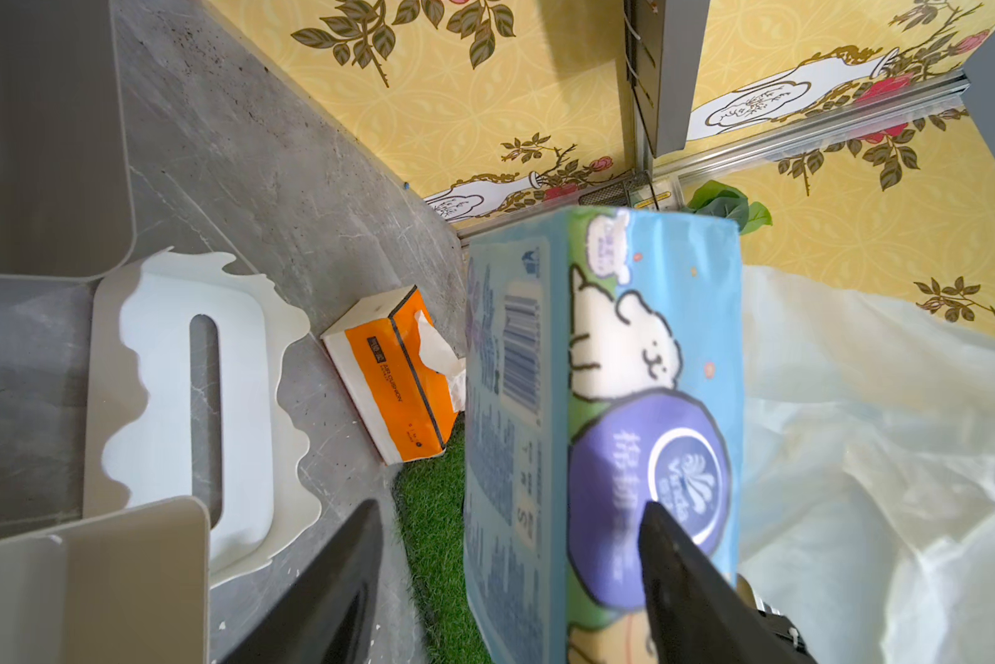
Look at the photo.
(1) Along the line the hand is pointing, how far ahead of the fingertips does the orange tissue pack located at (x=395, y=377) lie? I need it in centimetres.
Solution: 27.2 cm.
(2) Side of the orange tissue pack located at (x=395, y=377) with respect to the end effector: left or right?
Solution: Left.
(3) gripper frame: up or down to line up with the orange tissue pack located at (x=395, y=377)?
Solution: Down.
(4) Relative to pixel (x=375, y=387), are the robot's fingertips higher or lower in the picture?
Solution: Lower.
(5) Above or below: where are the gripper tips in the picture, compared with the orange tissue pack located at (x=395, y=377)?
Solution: Below.
